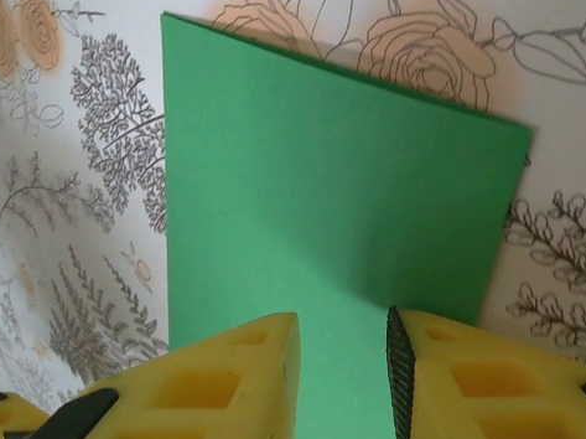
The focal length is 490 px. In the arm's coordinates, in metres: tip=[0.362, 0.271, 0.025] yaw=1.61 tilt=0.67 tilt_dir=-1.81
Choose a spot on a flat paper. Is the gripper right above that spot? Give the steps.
Flat paper: at (325, 186)
Spot straight below the gripper: (377, 306)
Offset right in the image ≈ -0.012 m
Offset up in the image ≈ 0.024 m
Image right, in the arm's axes = (cos(yaw), sin(yaw)) = (cos(1.61), sin(1.61)) = (-0.039, 0.999)
Image up, in the arm's axes = (-sin(yaw), cos(yaw)) = (-0.999, -0.039)
Move = offset right * image right + offset up * image up = -0.012 * (-0.039, 0.999) + 0.024 * (-0.999, -0.039) = (-0.024, -0.013) m
New position = tip + move = (0.362, 0.271) + (-0.024, -0.013) = (0.338, 0.258) m
Length of the move = sqrt((-0.024)^2 + (-0.013)^2) = 0.027 m
Lined up (within 0.02 m)? 0.027 >= 0.02, so no
